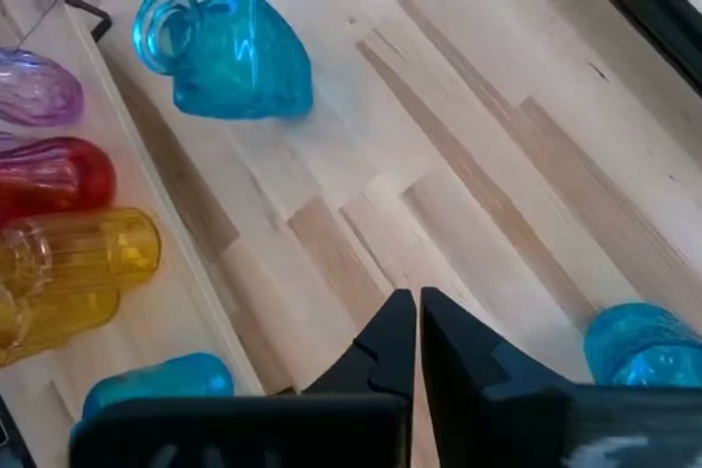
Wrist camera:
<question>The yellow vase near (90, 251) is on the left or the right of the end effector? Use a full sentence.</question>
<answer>For alignment with the yellow vase near (90, 251), the direction of travel is left.</answer>
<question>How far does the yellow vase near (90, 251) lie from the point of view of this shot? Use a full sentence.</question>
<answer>Measured from the camera, the yellow vase near (90, 251) is 29.4 cm away.</answer>
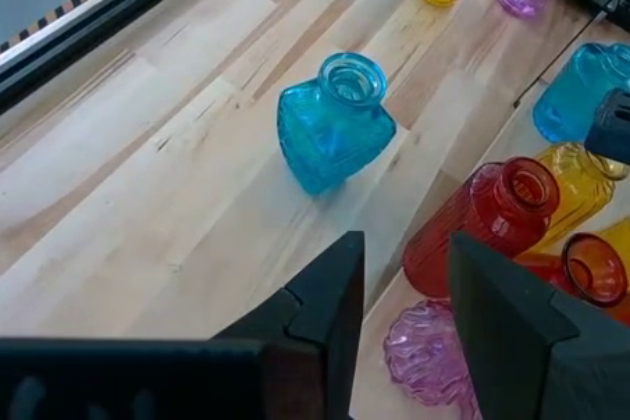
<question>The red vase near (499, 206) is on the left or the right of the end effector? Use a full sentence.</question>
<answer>For alignment with the red vase near (499, 206), the direction of travel is right.</answer>
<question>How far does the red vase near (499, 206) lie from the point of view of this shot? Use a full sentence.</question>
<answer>Measured from the camera, the red vase near (499, 206) is 23.8 cm away.</answer>
